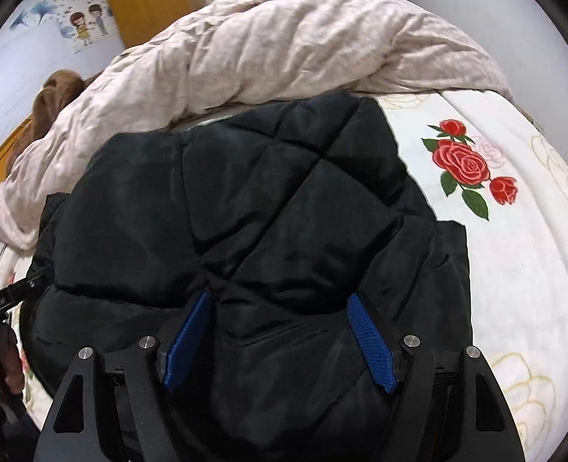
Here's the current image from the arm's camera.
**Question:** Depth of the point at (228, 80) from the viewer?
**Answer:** Approximately 39.6 centimetres.

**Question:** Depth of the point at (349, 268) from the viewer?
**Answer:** Approximately 12.2 centimetres.

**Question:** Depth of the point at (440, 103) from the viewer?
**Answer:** Approximately 31.6 centimetres.

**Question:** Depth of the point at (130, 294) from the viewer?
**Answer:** Approximately 11.0 centimetres.

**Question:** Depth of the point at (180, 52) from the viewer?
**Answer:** Approximately 35.5 centimetres.

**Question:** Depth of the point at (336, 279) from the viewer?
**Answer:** Approximately 12.1 centimetres.

